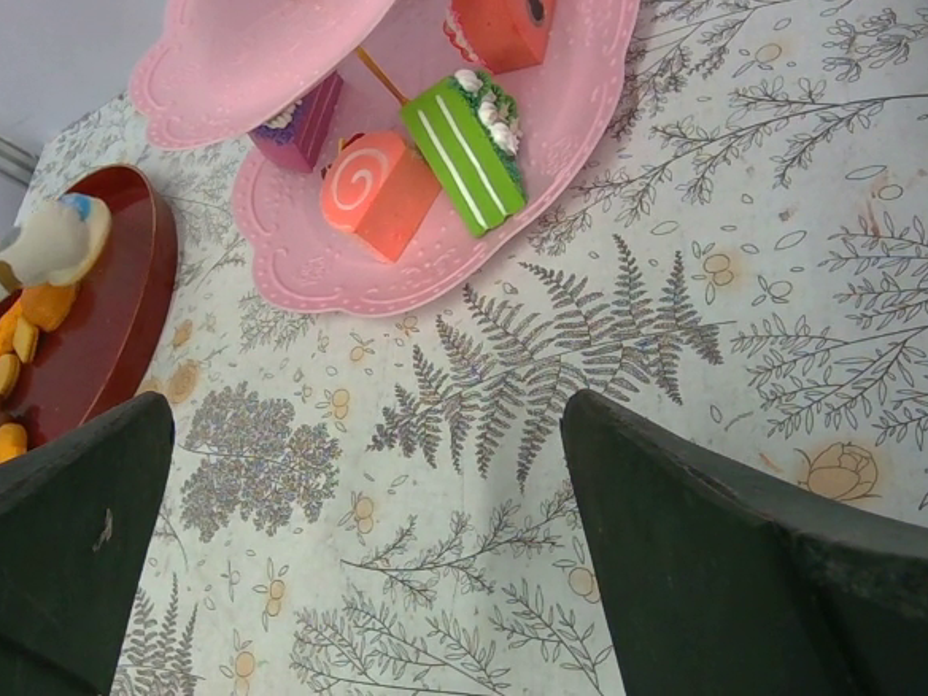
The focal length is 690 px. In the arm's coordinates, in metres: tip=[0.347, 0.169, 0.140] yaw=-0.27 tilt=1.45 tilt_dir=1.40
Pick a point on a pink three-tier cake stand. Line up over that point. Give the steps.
Pink three-tier cake stand: pixel (258, 37)
Going straight down, the gripper lands at: (613, 528)
Gap right in the picture ≈ -0.086 m
Gap up in the picture ≈ 0.221 m
Picture right, in the arm's axes = (cos(yaw), sin(yaw)) = (cos(-0.27), sin(-0.27)) = (0.964, -0.267)
Picture up, in the arm's axes = (-sin(yaw), cos(yaw)) = (0.267, 0.964)
Move = gap right * picture right + gap up * picture up = -0.086 * (0.964, -0.267) + 0.221 * (0.267, 0.964) = (-0.024, 0.236) m
Goal = tip + move = (0.347, 0.169) + (-0.024, 0.236) = (0.323, 0.405) m
Length of the move = sqrt((-0.024)^2 + 0.236^2) = 0.237 m
Lined up to begin with (within 0.02 m)? 0.237 >= 0.02, so no
